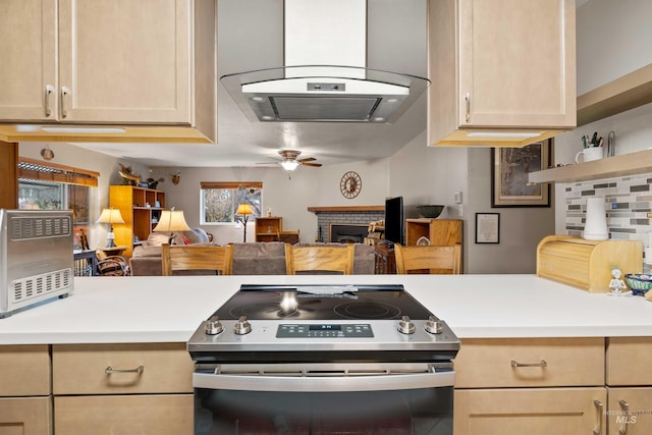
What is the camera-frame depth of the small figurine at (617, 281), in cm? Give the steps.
Edge pixels: (614, 268), (619, 295)
Actual size parallel to the image plane ~ 10.5 cm
Apparent size = sqrt((619 - 614)**2 + (295 - 268)**2) = 27 px
Focal length ~ 340 px
Depth = focal length * actual size / apparent size = 340 * 10.5 / 27 = 132.2 cm
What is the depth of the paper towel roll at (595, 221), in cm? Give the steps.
Edge pixels: (595, 196), (595, 240)
Actual size parallel to the image plane ~ 19.0 cm
Apparent size = 240 - 196 = 44 px
Depth = focal length * actual size / apparent size = 340 * 19.0 / 44 = 146.8 cm
